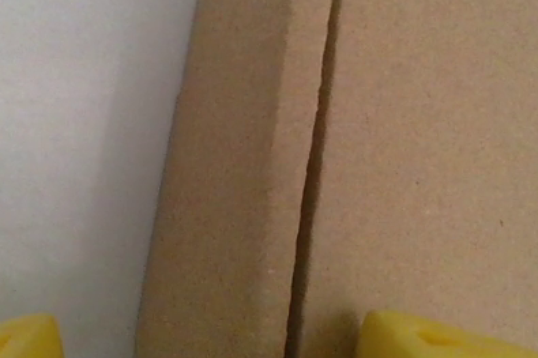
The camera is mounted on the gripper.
**How much should the claw move across and up or down to aim at the box at pixel <446, 113>? Say it as you would aloud.**
right by two inches; up by one inch

**Would a 0.9 inches advance of the TCP along its approach vector fall short of the box at pixel <446, 113>? (Y/N)**
Y

